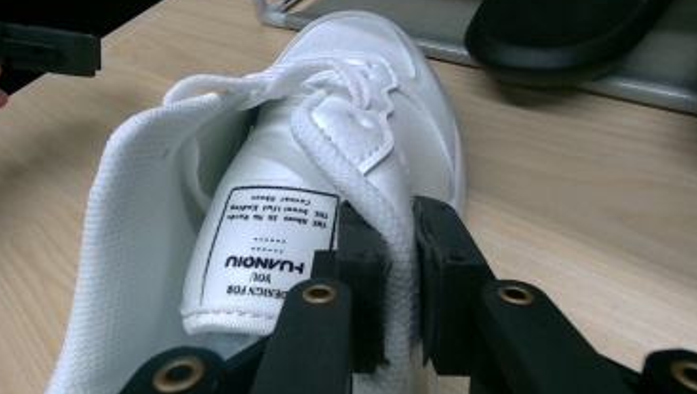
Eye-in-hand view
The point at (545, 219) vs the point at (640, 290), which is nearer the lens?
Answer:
point at (640, 290)
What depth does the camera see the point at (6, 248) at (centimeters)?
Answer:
25.6
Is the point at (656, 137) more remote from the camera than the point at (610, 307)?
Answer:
Yes
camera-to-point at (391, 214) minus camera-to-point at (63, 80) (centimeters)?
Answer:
-30.7
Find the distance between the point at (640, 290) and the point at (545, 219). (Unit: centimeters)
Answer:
4.5
